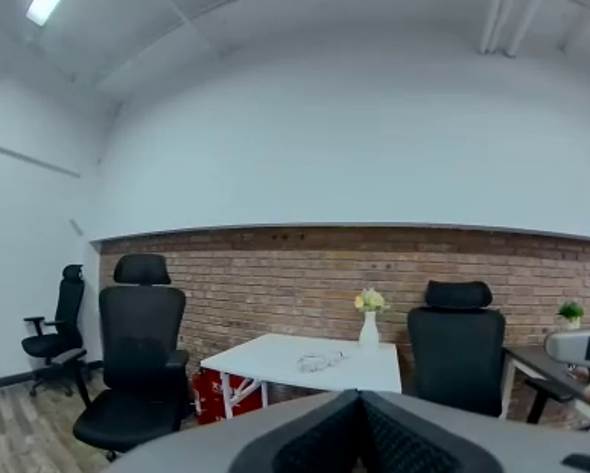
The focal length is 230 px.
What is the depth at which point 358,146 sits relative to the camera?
1291 millimetres

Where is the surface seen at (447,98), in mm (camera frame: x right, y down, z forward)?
(869, -903, 1137)

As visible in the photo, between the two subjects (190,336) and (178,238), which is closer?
(190,336)

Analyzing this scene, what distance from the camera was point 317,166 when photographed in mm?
1365

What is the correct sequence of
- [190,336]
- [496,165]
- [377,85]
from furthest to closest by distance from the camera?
[190,336] → [377,85] → [496,165]

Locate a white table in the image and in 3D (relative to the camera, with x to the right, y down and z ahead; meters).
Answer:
(303,359), at (0.016, 0.464, 0.799)

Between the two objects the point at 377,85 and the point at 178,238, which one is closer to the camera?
the point at 377,85

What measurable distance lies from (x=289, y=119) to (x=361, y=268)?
108.0cm

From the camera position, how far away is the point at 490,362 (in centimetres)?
72.8

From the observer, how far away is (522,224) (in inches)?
33.76

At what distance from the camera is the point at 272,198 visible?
1.438 meters

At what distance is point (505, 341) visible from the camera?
0.862 m

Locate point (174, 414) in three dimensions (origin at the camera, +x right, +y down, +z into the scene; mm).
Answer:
(-616, 782, 864)

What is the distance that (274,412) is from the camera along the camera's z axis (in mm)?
78

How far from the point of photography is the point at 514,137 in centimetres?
94.1

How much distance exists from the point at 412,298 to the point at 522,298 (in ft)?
2.256

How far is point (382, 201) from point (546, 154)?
1088 millimetres

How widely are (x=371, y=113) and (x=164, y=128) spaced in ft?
6.039
